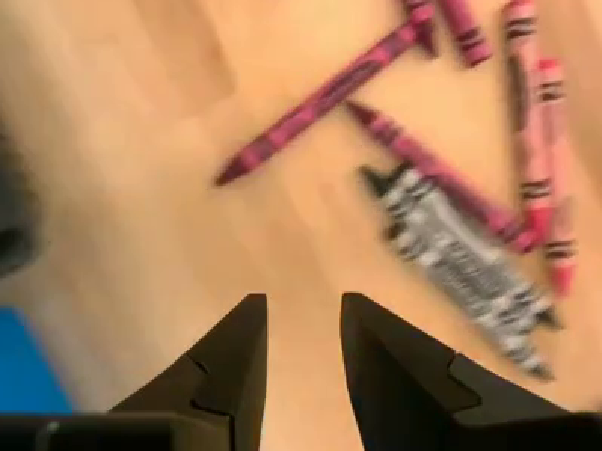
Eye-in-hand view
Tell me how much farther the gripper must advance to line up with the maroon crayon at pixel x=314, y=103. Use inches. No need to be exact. 3
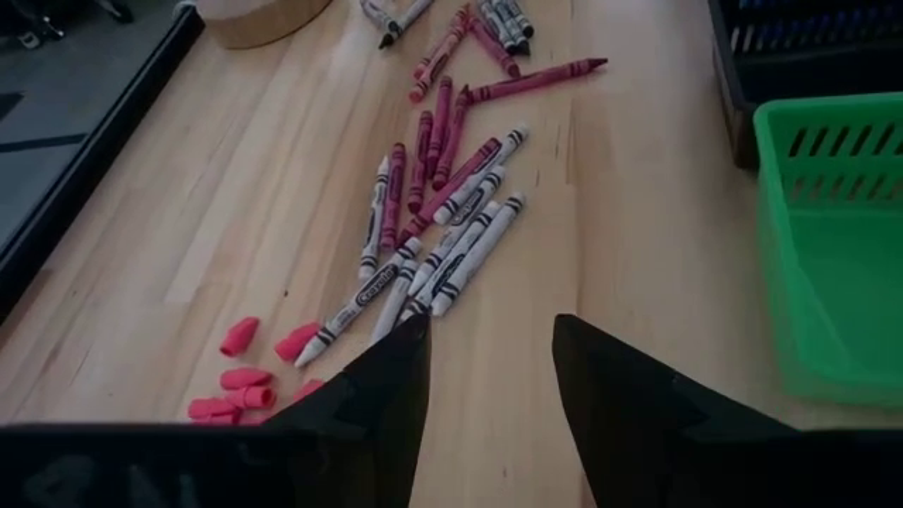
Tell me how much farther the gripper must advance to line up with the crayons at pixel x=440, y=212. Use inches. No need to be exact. 6
